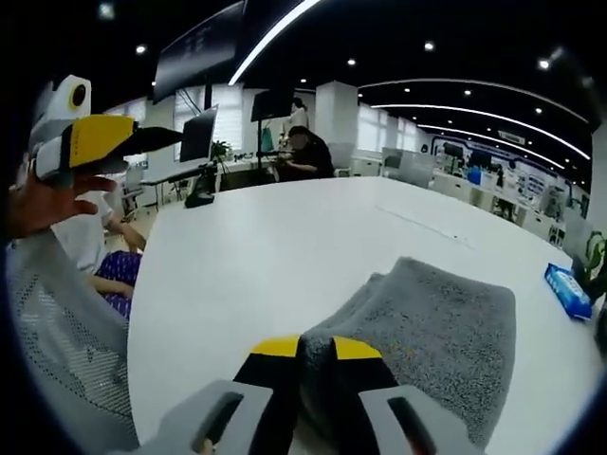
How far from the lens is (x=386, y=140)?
5259mm

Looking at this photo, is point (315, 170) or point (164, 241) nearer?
point (164, 241)

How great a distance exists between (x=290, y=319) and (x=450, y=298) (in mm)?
147

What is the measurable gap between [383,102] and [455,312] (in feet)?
20.096

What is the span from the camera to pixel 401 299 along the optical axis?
144 mm

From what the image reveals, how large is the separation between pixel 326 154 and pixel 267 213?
189.2cm

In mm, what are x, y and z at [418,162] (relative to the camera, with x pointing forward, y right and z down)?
(2066, 1290, -989)

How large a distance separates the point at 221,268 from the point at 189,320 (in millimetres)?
99

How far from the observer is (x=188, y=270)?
244 mm

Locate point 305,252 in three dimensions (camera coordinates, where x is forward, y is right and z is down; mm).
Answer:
(302, -11, 14)

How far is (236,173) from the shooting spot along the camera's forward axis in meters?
1.984

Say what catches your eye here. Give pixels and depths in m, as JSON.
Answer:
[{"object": "white desk", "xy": [284, 256], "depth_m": 0.292}, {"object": "grey folded towel", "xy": [427, 341], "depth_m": 0.108}]

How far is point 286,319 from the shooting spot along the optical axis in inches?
7.23

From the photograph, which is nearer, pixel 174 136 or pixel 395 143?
pixel 174 136

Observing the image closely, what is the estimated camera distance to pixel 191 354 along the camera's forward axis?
0.132m

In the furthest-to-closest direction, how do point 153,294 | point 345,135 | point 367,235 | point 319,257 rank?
point 345,135, point 367,235, point 319,257, point 153,294

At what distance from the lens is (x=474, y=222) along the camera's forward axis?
510 millimetres

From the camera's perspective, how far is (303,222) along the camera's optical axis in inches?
16.38
